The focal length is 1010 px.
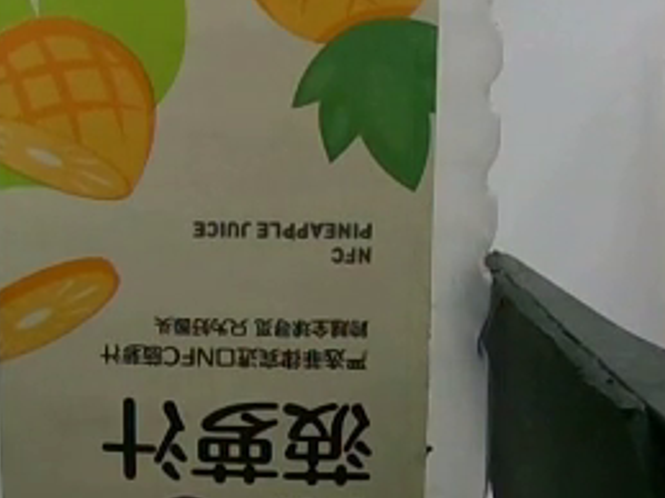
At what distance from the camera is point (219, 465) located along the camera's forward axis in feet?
0.428

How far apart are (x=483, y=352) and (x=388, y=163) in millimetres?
37

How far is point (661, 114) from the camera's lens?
2.826ft

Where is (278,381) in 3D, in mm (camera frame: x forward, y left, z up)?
(129, 7, -16)

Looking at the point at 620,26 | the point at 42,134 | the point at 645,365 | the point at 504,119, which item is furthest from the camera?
the point at 620,26

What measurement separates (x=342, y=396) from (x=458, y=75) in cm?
40.5

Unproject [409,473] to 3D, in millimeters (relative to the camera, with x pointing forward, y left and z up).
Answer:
(130, -9, -28)

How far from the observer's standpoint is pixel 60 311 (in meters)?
0.128

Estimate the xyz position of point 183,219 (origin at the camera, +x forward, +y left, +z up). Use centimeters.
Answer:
(12.5, 1.9, 0.4)

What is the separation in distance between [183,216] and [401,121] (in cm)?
3.0

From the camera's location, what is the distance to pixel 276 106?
12.0 centimetres

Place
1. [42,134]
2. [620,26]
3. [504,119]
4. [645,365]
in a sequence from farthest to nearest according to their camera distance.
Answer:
[620,26], [504,119], [42,134], [645,365]

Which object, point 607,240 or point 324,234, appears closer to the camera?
point 324,234

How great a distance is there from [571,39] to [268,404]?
693mm

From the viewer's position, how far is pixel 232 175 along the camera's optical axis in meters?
0.123

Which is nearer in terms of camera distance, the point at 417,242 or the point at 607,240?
the point at 417,242

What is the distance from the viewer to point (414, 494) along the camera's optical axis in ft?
0.429

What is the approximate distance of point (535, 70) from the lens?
752 mm

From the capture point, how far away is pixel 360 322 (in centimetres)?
12.7

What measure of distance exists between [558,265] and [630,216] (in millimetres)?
95

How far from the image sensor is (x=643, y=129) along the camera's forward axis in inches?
33.45

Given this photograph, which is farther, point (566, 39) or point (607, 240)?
point (607, 240)

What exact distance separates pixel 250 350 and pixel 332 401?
0.012m
